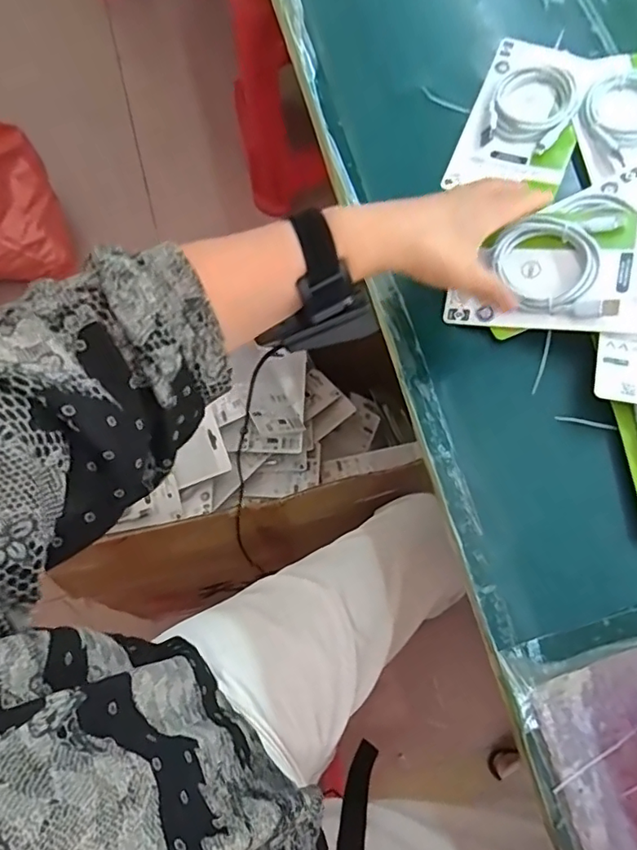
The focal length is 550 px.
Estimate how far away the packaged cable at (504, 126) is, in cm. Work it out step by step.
Endpoints: (506, 38), (450, 188)
Actual span: about 14.6 cm
Span in the image = sqrt((506 - 450)^2 + (188 - 38)^2) = 160 px
Distance from the camera = focal length * actual span / span in the image = 550 * 14.6 / 160 = 50.2 cm
